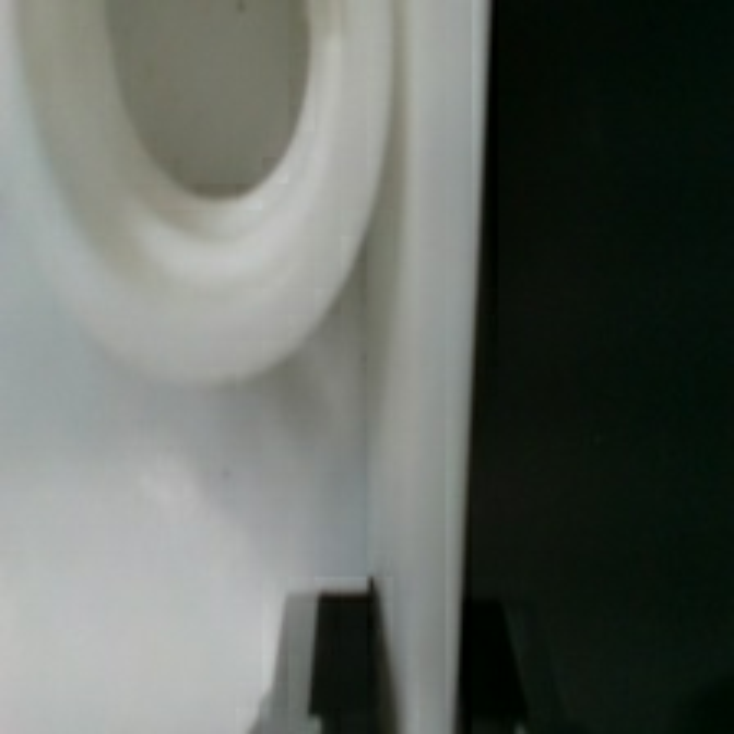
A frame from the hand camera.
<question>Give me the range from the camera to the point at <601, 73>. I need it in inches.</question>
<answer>3.5 inches</answer>
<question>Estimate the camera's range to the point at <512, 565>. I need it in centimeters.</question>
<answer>10.8 centimeters</answer>
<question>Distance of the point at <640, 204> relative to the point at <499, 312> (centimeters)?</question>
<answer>2.9 centimeters</answer>
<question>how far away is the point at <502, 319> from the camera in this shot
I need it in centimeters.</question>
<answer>9.4 centimeters</answer>
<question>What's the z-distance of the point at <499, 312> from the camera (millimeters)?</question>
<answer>94 millimeters</answer>
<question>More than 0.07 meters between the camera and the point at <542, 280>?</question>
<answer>Yes</answer>
